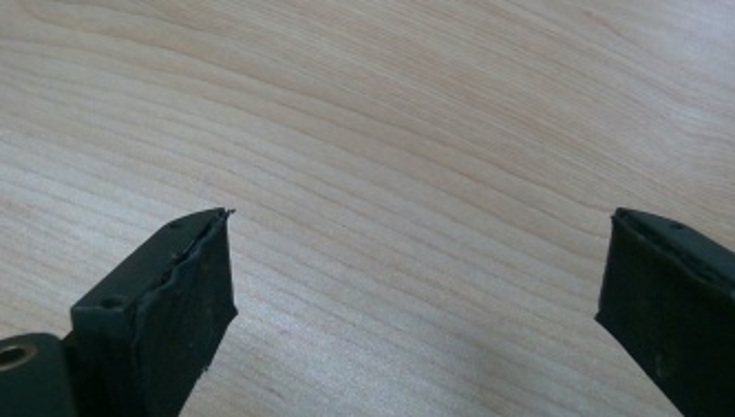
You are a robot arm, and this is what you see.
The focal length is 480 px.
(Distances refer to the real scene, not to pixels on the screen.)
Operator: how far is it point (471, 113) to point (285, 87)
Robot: 6.6 cm
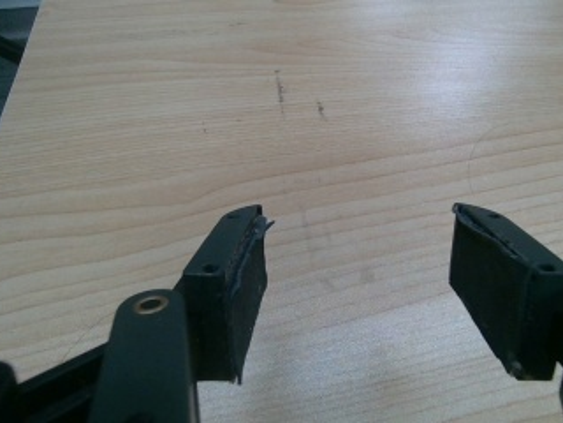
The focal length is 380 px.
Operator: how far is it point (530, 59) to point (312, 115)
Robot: 15.0 cm
